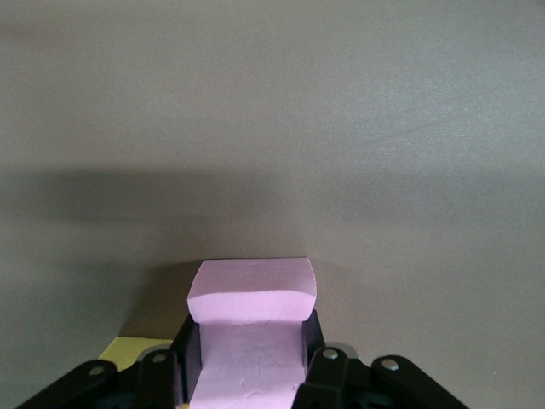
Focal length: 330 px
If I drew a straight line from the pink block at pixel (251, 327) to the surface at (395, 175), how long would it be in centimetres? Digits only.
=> 11.8
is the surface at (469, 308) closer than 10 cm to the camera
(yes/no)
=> no
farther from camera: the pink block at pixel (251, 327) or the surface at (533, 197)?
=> surface at (533, 197)
